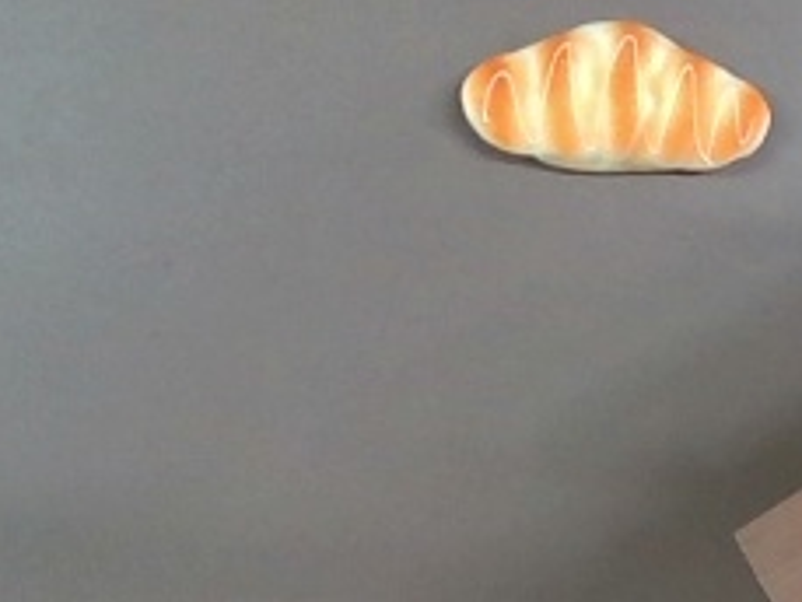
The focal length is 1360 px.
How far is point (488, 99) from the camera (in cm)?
60.0
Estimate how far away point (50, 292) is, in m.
0.622
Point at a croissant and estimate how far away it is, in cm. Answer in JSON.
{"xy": [600, 99], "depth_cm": 59.6}
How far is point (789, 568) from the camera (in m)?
0.402
